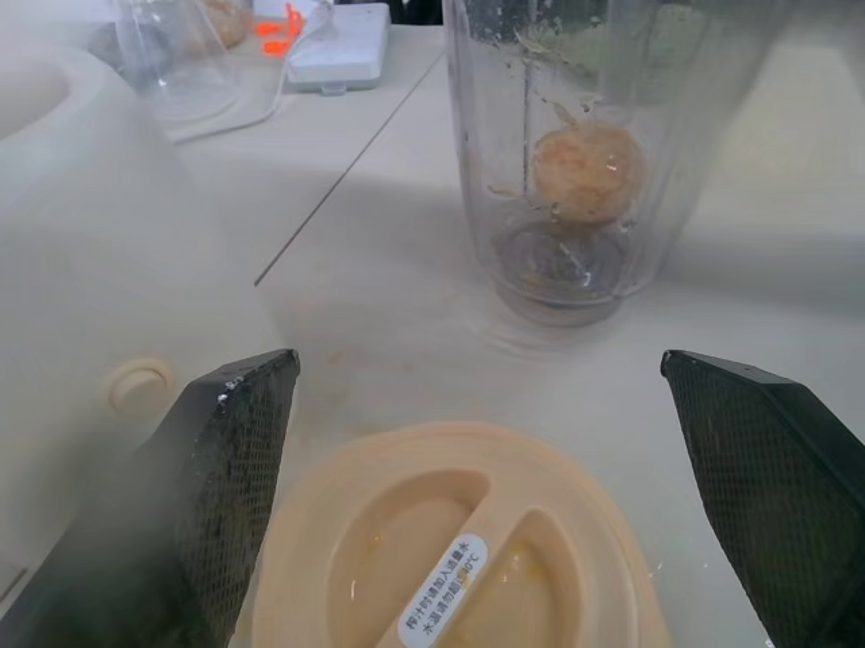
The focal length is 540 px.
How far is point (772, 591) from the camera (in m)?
0.068
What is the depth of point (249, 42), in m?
0.601
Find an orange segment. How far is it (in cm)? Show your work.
Position in the image: (588, 172)
Edge pixels: (533, 172), (644, 172)
Span in the image = 644 - 533 = 111 px
Actual span ~ 4.1 cm
Depth = focal length * actual span / span in the image = 540 * 4.1 / 111 = 19.9 cm
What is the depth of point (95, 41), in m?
0.481
